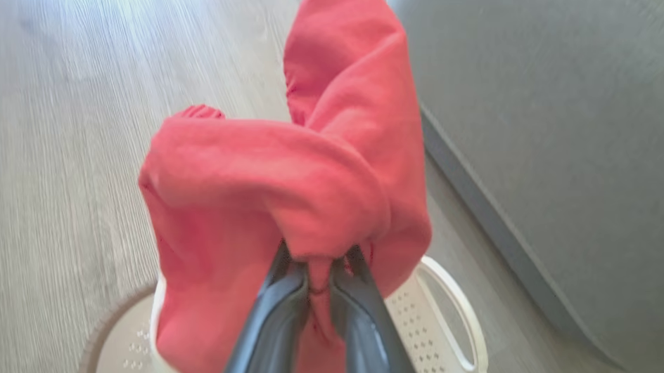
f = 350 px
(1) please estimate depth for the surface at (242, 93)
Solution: Approximately 58.6 cm
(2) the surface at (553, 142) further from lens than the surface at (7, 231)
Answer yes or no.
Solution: No
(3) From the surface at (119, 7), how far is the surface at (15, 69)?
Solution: Approximately 21.6 cm
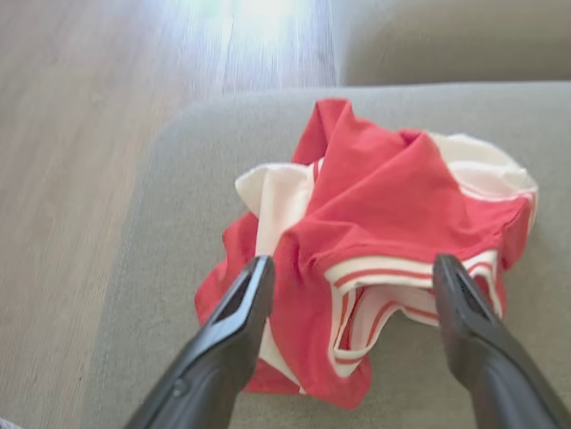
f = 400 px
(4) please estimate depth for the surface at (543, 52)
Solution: Approximately 51.6 cm
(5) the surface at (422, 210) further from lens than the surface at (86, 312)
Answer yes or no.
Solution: No
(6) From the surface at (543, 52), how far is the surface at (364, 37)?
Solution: Approximately 26.0 cm
